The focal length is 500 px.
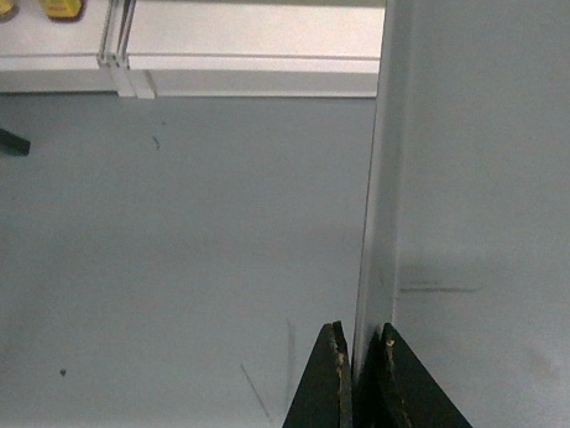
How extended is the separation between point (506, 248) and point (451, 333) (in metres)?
0.022

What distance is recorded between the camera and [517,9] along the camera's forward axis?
5.22 inches

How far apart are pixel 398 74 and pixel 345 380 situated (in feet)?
0.233

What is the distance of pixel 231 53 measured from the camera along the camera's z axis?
3.293 ft

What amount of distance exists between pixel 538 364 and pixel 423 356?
0.023 m

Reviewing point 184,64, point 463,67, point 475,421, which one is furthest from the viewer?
point 184,64

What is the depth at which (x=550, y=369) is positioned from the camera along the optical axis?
0.324 ft

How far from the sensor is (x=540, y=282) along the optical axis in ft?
0.341

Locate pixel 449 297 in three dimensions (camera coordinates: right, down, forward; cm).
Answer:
(3.5, 1.8, 10.4)

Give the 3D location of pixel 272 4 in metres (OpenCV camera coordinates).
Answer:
(-0.025, -0.435, 1.054)

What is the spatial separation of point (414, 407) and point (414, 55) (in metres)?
0.083

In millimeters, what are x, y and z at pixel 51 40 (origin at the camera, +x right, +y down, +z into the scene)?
(-463, -346, 1027)

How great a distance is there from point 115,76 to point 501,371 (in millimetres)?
1113

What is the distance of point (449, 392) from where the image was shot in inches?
3.89

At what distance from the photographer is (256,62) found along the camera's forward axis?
1.003 metres

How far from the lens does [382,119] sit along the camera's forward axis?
0.120 meters

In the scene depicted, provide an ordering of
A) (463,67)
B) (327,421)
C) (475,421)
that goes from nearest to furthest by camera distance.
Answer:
(327,421)
(475,421)
(463,67)

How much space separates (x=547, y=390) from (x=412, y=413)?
4.3cm

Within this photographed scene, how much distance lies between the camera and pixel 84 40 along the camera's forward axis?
1.024 m

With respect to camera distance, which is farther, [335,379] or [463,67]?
[463,67]

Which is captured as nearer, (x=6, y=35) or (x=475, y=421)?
(x=475, y=421)

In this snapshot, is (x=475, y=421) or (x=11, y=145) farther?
(x=11, y=145)

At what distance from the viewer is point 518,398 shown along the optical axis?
0.097 m
